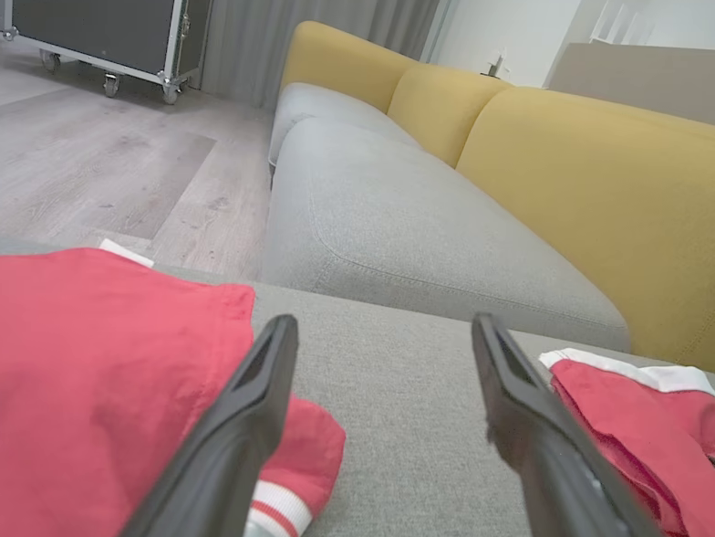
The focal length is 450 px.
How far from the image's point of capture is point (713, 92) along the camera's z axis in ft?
3.435

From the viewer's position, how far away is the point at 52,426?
124 millimetres

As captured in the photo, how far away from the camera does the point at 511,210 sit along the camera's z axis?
3.911 feet

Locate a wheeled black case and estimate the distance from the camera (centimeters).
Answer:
(89, 0), 202.5 centimeters

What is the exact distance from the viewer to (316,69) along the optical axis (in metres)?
2.531

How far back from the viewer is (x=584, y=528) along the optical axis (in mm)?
57

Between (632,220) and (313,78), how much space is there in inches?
83.92

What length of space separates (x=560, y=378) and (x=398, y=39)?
348.8cm

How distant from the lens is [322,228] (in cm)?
62.8

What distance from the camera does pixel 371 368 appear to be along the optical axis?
0.282 meters

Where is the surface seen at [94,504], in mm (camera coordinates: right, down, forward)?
(-68, 61, 114)

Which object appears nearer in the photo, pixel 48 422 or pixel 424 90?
pixel 48 422

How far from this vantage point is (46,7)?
201.0 centimetres

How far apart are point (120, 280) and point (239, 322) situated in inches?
2.21

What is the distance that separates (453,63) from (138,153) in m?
1.899

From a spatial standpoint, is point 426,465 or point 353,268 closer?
point 426,465

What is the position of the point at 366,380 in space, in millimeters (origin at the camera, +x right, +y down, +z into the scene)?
(6, 68, 268)
